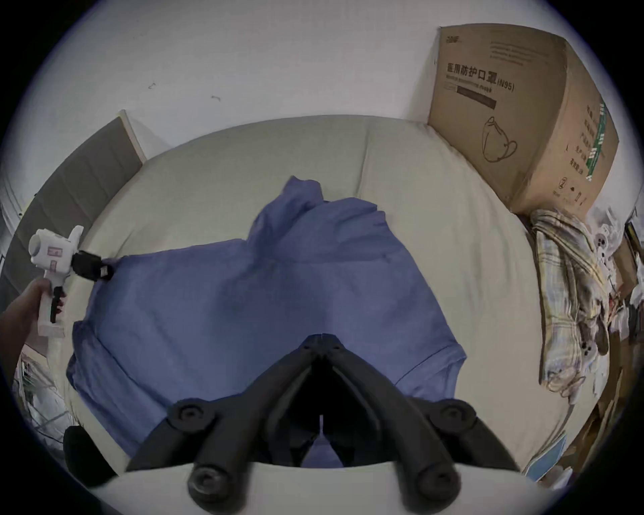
**How far away from the viewer does the spot at pixel (219, 181) sit?**
about 36.7 cm

**How far away from the viewer does the spot at pixel (174, 362) sit?**
about 15.8 cm

**How far away from the viewer does the spot at pixel (392, 239) sit?**
about 23.9 cm

**How far away from the viewer does the spot at pixel (436, 263) sit?**
about 22.3 cm

**How far away from the viewer does the spot at pixel (239, 321) sit?**
about 19.2 cm

**How far away from the viewer does the spot at pixel (243, 97) sit?**
about 57.0 cm

